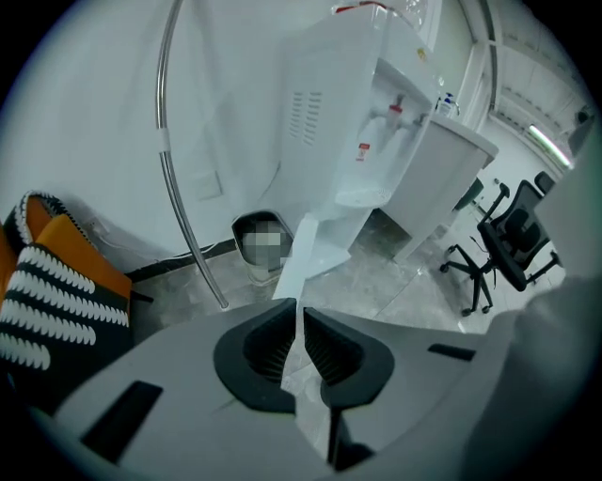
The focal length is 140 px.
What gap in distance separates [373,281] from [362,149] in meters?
0.664

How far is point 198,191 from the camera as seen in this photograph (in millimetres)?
410

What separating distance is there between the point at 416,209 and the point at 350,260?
46.3 centimetres

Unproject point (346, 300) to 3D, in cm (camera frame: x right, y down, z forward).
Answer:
(21.1, 29.5, 62.6)

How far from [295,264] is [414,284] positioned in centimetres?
86.3

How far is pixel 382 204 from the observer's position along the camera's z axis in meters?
0.369

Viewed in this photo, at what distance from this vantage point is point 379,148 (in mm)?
289

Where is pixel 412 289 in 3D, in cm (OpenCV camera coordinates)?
(65.6, 30.9, 69.3)

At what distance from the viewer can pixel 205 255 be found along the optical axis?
63.6 cm

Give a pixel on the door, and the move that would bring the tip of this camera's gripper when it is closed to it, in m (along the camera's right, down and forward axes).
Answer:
(297, 257), offset (-0.017, -0.013, 0.175)

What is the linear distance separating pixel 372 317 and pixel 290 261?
1.859 feet

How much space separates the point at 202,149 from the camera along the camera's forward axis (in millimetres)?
328

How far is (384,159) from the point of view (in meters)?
0.322

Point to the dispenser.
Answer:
(329,104)

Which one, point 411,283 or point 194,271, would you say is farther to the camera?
point 411,283

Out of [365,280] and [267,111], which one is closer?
[267,111]

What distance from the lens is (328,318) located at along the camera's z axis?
0.085 m

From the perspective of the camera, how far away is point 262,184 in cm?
52.3

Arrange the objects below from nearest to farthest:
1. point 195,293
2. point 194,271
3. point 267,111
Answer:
point 267,111 → point 195,293 → point 194,271
